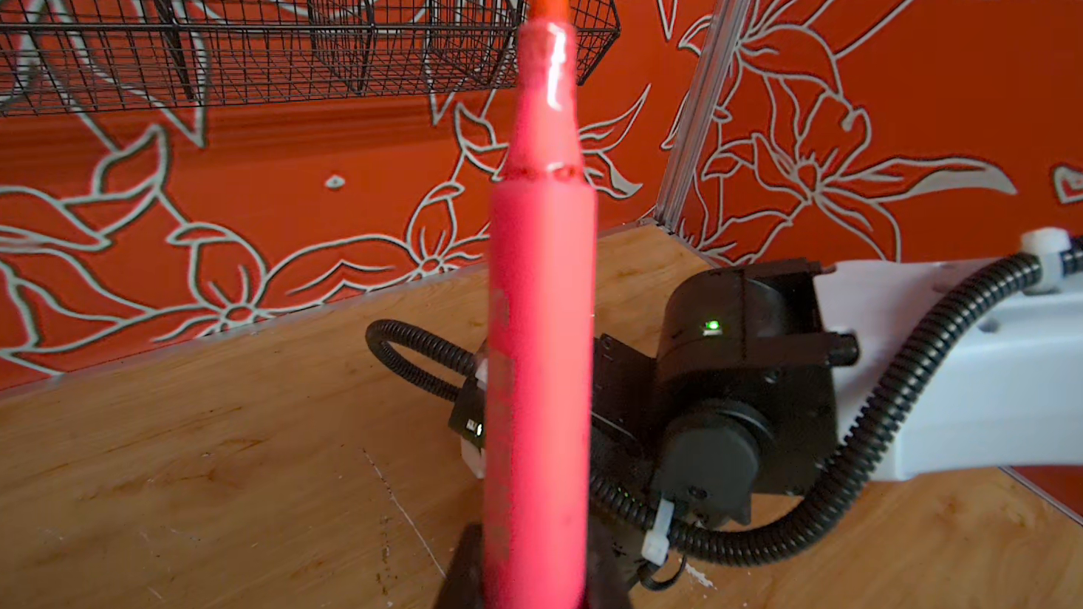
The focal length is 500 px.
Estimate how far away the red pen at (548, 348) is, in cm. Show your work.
True size ≈ 1.4 cm
Edges: (487, 347), (593, 350)
Apparent size = √((593 - 487)² + (350 - 347)²) = 106 px
Distance from the camera = focal length · true size / apparent size = 500 · 1.4 / 106 = 6.6 cm
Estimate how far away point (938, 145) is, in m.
0.582
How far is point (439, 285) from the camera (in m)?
0.648
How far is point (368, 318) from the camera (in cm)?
57.9
